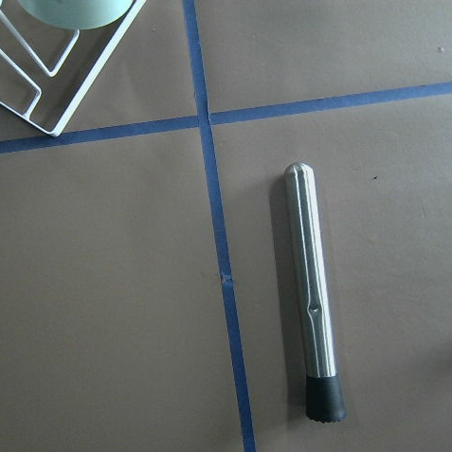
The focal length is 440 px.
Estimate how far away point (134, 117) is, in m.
0.36
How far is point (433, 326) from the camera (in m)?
0.38
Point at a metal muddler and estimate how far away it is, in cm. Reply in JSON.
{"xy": [324, 392], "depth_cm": 35.3}
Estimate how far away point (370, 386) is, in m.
0.37
